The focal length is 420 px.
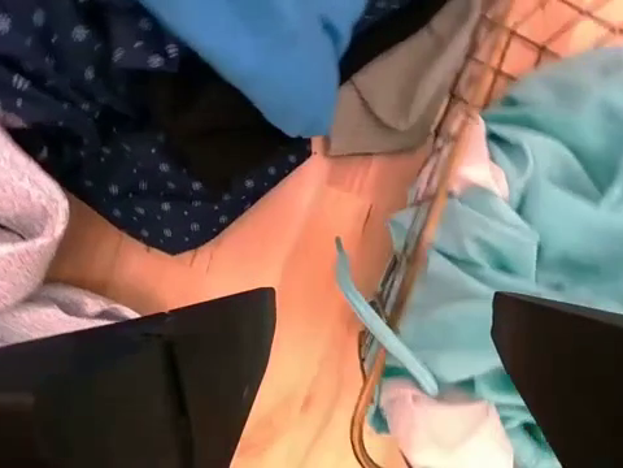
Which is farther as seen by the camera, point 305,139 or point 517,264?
point 305,139

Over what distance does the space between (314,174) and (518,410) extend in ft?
0.57

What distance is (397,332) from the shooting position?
162 millimetres

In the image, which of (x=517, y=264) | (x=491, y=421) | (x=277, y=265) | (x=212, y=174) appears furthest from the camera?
(x=277, y=265)

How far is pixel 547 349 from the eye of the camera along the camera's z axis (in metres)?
0.08

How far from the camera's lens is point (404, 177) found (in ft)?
0.90

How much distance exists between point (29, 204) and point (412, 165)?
21.2 centimetres

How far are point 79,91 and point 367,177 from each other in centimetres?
16.3

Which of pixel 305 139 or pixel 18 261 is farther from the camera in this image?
pixel 305 139

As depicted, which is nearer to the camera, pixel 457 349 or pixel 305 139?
pixel 457 349

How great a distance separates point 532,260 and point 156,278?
0.684ft

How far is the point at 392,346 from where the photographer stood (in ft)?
0.49

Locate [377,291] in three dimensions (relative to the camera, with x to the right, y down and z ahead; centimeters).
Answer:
(4.3, 3.7, 27.0)

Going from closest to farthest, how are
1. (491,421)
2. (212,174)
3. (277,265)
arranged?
1. (491,421)
2. (212,174)
3. (277,265)

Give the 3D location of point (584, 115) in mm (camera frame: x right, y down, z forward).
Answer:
(132, -58, 193)

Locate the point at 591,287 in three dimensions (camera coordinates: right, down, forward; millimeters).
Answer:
(121, 23, 172)

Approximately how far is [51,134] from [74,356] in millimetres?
200

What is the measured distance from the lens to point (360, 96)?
0.25 m

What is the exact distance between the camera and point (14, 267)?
19.8cm

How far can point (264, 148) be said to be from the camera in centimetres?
23.0

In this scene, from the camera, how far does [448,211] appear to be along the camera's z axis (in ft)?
0.62

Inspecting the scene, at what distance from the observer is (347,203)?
0.893ft

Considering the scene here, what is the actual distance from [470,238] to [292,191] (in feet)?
0.40
